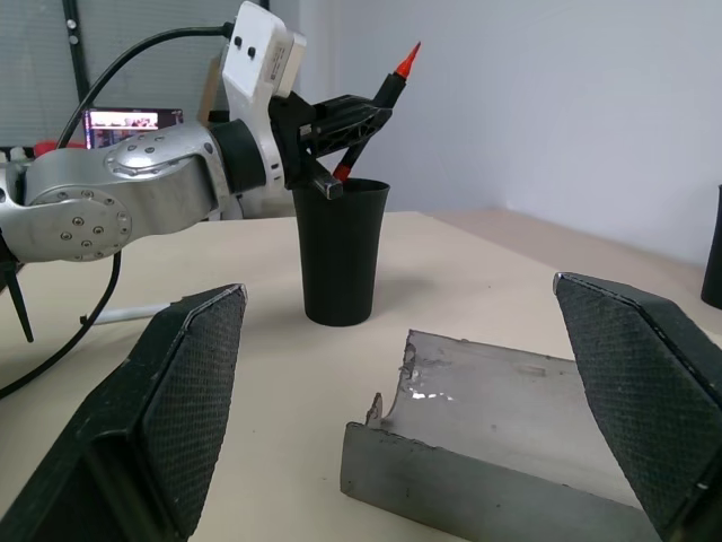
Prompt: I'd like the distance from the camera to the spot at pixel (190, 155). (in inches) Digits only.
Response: 10.6

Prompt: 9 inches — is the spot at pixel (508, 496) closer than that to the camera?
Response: yes

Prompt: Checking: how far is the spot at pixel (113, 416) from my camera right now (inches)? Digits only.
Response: 2.2

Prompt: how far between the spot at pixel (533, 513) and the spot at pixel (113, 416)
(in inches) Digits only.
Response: 6.9

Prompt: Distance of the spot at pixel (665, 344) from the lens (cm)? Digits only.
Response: 6.7

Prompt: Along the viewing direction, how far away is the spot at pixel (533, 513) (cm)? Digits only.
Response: 17.7

